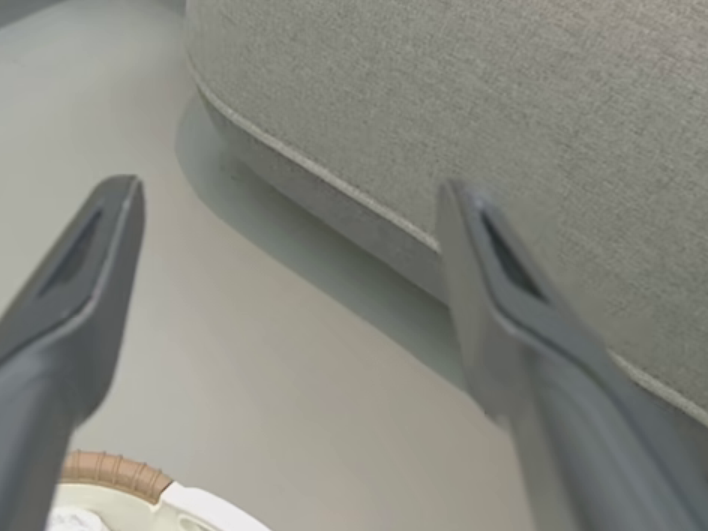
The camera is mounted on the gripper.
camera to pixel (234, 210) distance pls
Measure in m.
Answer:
About 0.557 meters.
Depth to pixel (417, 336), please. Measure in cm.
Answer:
I'd estimate 53.0 centimeters.
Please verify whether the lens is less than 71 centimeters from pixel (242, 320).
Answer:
Yes.
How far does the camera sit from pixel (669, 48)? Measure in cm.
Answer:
Close to 30.4 centimeters.
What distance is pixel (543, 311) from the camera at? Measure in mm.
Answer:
The depth is 86 millimeters.
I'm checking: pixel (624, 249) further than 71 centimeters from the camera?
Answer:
No.
